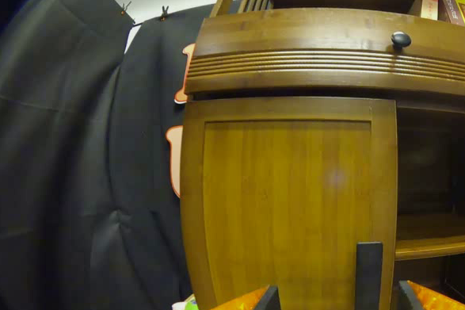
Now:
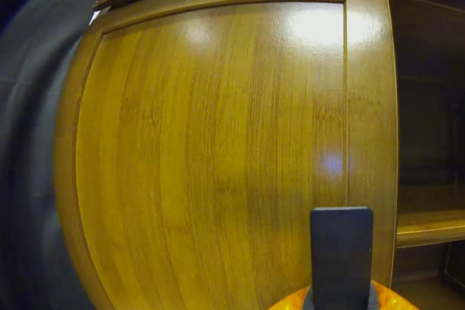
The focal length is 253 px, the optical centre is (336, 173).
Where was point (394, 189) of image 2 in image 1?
[393, 232]
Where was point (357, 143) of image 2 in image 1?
[376, 207]
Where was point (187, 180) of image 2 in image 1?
[286, 225]
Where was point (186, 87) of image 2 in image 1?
[284, 176]
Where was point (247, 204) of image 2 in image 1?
[319, 237]
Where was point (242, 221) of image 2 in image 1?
[316, 246]
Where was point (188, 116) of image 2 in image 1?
[287, 193]
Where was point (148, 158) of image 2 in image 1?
[261, 213]
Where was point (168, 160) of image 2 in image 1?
[275, 215]
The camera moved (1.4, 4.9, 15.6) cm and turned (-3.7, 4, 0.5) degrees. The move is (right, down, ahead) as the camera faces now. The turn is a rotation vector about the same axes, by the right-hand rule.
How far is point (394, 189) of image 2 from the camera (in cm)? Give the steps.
Match in image 1: (393, 232)
Lens distortion: too large to triangulate
Depth by eye: about 16.3 cm
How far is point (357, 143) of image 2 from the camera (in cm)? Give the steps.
Match in image 1: (376, 207)
Lens distortion: too large to triangulate
Depth by eye: about 15.8 cm
